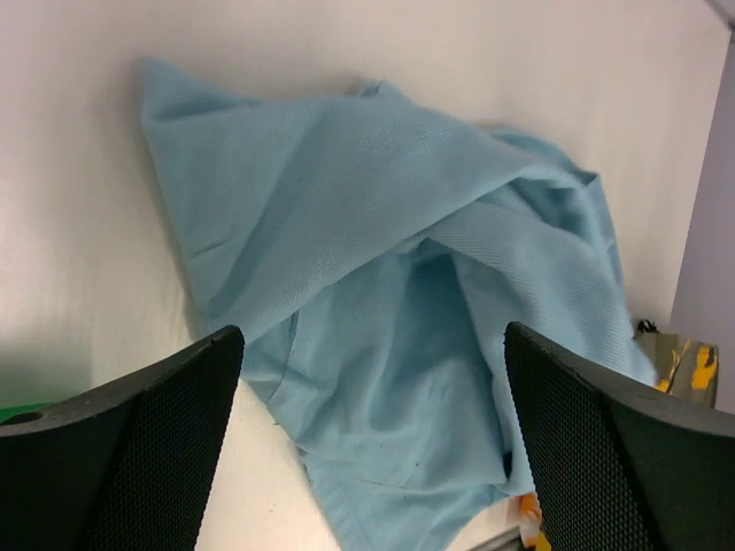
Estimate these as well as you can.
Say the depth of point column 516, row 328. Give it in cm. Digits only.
13.9
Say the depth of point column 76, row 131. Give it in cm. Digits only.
21.8
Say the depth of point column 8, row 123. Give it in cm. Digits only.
20.3
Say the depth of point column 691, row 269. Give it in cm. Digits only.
76.0
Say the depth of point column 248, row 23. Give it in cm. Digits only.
25.8
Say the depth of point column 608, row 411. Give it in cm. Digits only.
8.2
